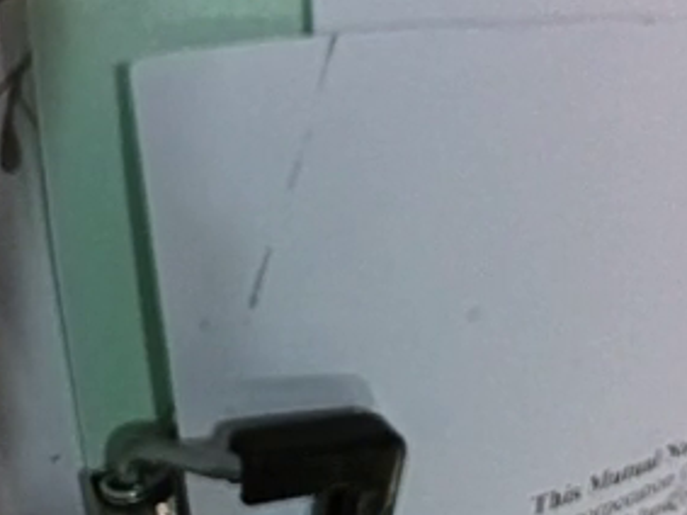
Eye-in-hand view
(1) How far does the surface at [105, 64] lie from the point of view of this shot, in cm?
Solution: 6.3 centimetres
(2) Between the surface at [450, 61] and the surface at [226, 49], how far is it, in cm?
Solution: 2.2 centimetres
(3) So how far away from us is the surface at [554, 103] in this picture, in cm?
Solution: 8.4 centimetres
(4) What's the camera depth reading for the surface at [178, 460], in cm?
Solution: 7.0 centimetres
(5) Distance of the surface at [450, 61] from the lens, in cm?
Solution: 7.6 centimetres
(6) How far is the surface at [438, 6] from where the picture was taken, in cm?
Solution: 7.5 centimetres
